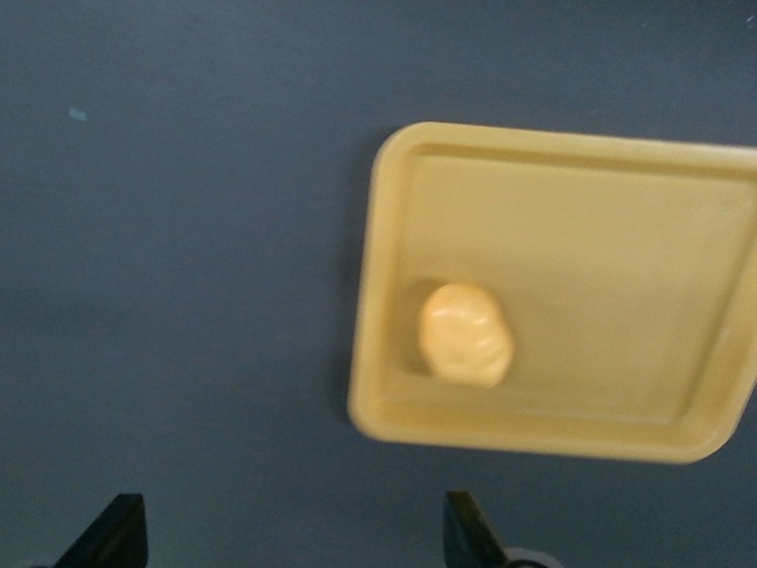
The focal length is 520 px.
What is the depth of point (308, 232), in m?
0.42
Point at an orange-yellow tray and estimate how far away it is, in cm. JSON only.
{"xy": [611, 246], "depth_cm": 41.5}
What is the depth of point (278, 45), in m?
0.37
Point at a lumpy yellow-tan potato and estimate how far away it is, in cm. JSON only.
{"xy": [464, 336], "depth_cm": 41.0}
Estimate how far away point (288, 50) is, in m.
0.37
